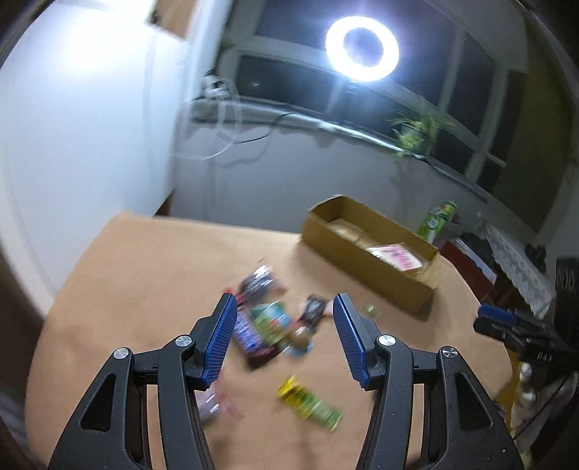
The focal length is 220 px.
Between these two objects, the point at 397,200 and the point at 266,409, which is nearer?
the point at 266,409

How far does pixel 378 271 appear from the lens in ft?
1.07

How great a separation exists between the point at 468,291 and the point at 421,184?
0.57 m

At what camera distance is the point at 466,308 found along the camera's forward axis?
355 mm

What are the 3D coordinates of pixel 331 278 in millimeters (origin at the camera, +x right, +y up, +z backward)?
(75, -62, -352)

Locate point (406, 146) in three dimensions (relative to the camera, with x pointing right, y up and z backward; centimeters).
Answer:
(41.8, 32.3, -64.0)

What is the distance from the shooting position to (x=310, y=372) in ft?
0.71

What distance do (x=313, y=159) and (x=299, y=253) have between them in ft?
1.54

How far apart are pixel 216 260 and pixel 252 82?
134.1 centimetres

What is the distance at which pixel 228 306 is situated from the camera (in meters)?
0.10

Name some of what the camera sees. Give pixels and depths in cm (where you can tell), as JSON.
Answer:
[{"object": "cardboard box", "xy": [369, 258], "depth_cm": 32.7}, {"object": "ring light", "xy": [362, 49]}, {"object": "yellow-green packet", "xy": [309, 402], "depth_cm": 17.7}, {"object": "bagged bread loaf", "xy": [396, 254], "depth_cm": 37.8}]

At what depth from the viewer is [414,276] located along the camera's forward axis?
356 millimetres

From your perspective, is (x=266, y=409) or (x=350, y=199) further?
(x=350, y=199)

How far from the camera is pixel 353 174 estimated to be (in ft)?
2.54

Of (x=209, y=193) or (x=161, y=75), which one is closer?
(x=161, y=75)

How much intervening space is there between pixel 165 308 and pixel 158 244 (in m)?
0.12

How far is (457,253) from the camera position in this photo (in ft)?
2.44

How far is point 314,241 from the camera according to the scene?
38.9 cm
